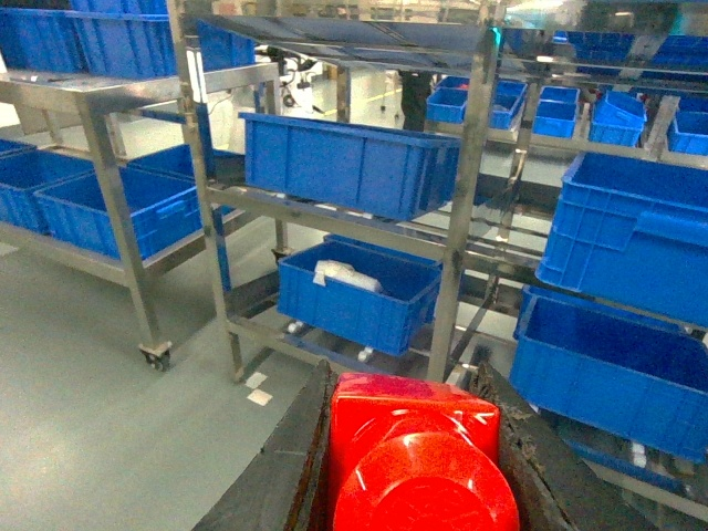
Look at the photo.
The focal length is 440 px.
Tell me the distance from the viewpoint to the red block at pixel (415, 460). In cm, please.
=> 6.8
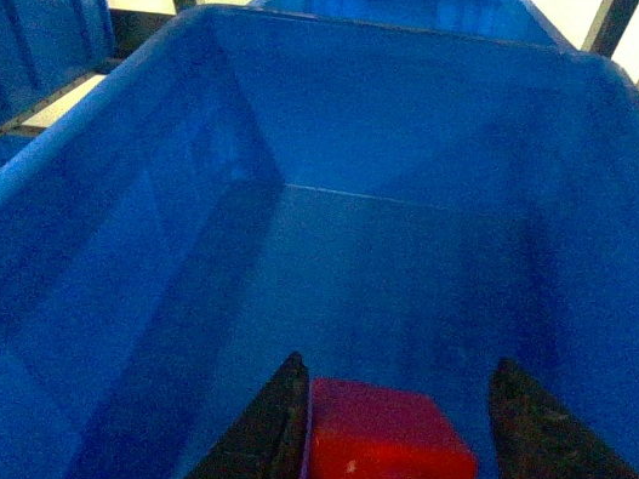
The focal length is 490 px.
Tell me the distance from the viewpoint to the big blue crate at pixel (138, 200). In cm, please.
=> 30.5
